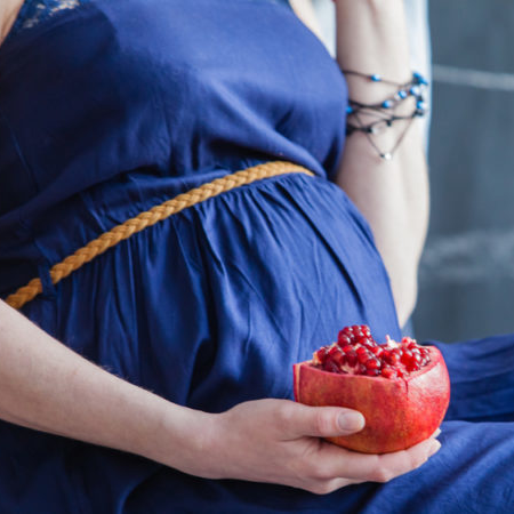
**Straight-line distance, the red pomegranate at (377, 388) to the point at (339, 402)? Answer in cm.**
2.1cm.

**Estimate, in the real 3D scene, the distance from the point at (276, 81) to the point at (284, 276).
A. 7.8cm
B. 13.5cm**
B.

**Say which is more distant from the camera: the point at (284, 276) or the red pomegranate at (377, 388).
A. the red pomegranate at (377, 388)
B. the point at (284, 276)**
B.

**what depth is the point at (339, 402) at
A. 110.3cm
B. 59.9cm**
B.

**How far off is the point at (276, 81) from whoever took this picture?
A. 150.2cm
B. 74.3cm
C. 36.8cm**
B.

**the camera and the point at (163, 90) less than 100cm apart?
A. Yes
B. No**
A.

